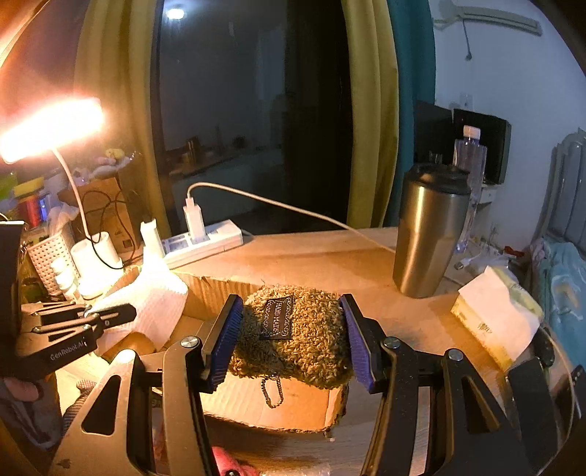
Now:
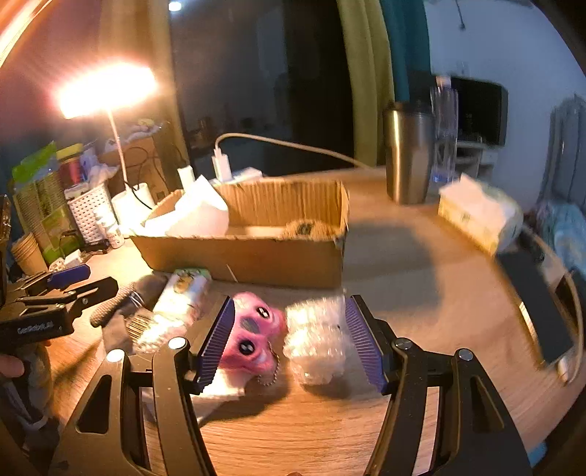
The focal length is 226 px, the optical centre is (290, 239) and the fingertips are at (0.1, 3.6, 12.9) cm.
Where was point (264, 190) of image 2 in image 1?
[237, 290]
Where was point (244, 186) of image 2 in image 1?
[210, 281]
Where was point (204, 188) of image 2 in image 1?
[161, 273]
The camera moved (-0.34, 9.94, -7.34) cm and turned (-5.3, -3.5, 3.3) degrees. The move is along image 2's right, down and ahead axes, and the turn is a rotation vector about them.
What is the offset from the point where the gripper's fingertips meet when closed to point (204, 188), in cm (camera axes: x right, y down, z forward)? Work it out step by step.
In image 1: (161, 273)
Lens distortion: too large to triangulate
Depth ≈ 30.5 cm
Right of the camera ≈ -12.5 cm
Down from the camera ≈ -7.4 cm
Offset = (right, down, depth) − fingertips = (-12.5, -7.4, 30.5) − (0.1, 3.6, 12.9) = (-12.6, -11.0, 17.6) cm
If I closed now, would that point be between the fingertips? no
